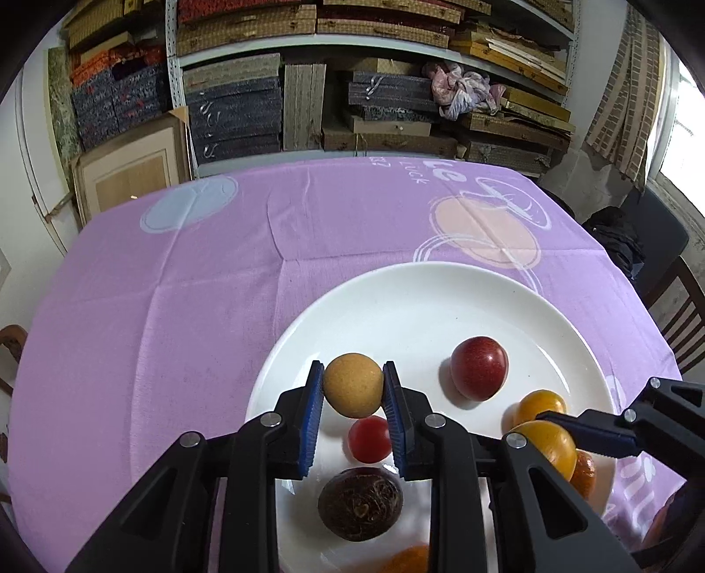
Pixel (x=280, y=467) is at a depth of 0.063m.
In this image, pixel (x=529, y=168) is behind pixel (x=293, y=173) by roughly 0.719m.
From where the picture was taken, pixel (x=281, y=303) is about 0.221m away.
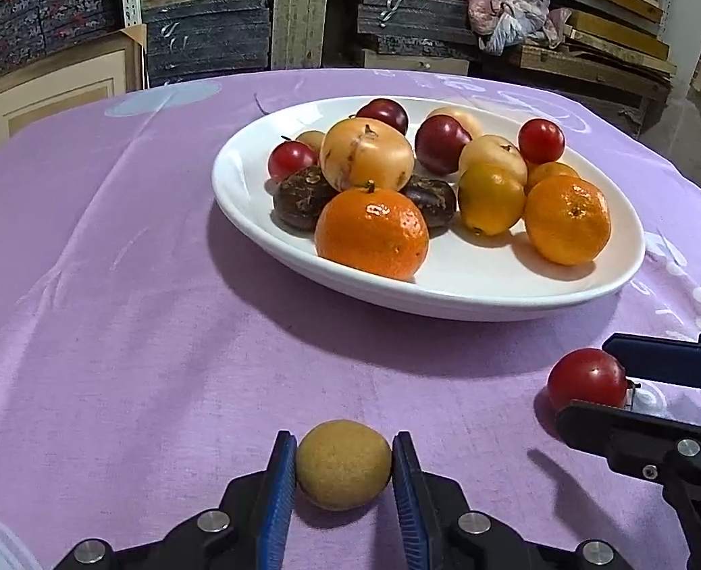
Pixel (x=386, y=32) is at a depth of 1.132m.
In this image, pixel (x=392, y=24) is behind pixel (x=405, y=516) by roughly 1.031m.
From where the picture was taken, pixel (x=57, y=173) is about 0.313m away.
